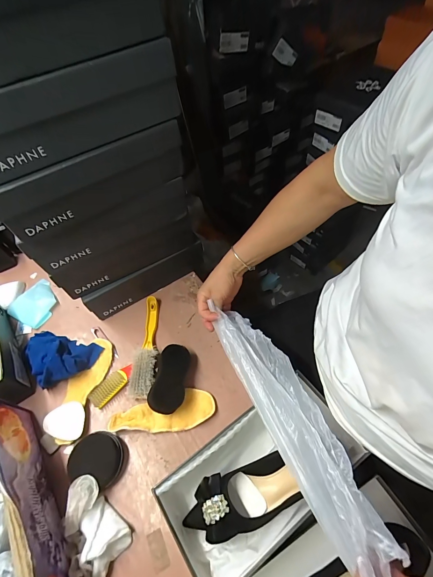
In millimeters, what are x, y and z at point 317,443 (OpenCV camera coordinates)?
(139, 215, 395)

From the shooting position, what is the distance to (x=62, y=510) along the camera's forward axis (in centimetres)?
48.2

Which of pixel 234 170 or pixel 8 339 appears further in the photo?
pixel 234 170

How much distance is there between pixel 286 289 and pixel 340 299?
3.562 feet

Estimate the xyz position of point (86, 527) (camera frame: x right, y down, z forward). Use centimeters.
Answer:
(-20.3, 37.3, 44.7)

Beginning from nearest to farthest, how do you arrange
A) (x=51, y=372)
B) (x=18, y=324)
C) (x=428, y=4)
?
(x=51, y=372)
(x=18, y=324)
(x=428, y=4)

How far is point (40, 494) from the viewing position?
462mm

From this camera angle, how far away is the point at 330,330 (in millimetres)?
427

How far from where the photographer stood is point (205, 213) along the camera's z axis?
3.818 feet

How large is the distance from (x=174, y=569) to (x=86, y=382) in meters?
0.352

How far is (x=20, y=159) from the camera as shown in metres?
0.374

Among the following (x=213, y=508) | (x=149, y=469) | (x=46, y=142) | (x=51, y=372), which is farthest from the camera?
(x=51, y=372)

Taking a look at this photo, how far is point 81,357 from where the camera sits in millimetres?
610

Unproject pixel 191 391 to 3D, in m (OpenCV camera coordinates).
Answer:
(-0.051, 0.206, 0.572)

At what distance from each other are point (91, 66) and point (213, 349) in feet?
1.691

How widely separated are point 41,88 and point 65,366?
46.7 cm

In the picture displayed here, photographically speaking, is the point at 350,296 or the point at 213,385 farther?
the point at 213,385

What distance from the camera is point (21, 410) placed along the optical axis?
55.2 cm

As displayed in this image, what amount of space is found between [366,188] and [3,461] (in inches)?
24.20

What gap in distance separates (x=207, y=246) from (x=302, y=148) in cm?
76.1

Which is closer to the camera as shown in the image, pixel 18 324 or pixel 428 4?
pixel 18 324

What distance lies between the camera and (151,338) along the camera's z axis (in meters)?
0.649

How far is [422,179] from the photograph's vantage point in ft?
0.735
